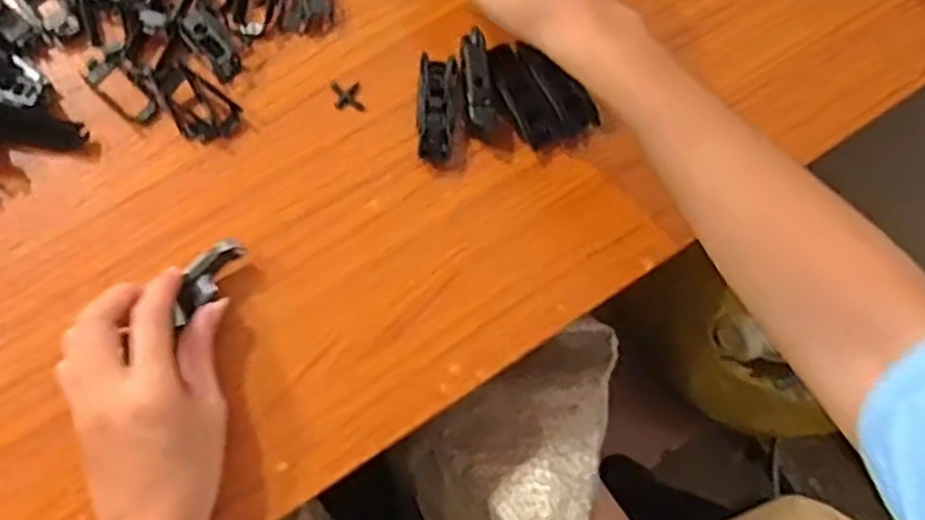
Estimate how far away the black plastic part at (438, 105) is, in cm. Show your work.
Endpoints: (440, 59), (437, 168)
Physical size ≈ 6.3 cm
Size in the image = √((440 − 437)² + (168 − 59)²) = 109 px
Focal length ≈ 780 px
Distance from the camera = focal length × physical size ÷ size in the image = 780 × 6.3 ÷ 109 = 45.1 cm
